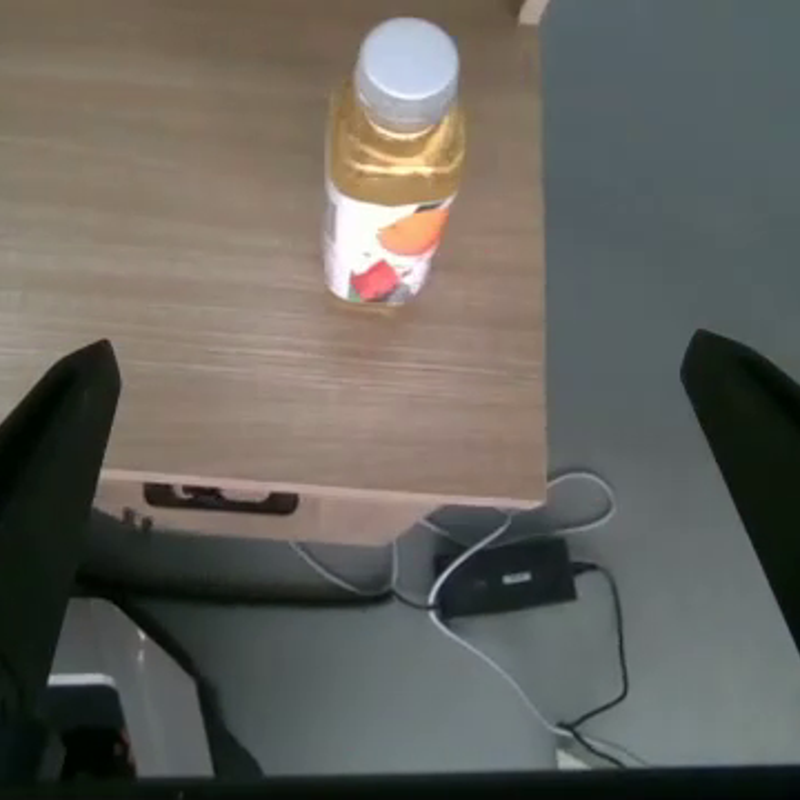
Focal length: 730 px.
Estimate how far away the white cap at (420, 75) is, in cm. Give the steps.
True size: about 3.8 cm
Edges: (354, 75), (456, 75)
Size in the image = 456 - 354 = 102 px
Distance from the camera = focal length * true size / size in the image = 730 * 3.8 / 102 = 27.2 cm
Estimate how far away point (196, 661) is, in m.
1.03
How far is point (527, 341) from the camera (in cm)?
43.7
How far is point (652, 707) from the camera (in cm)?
105.2
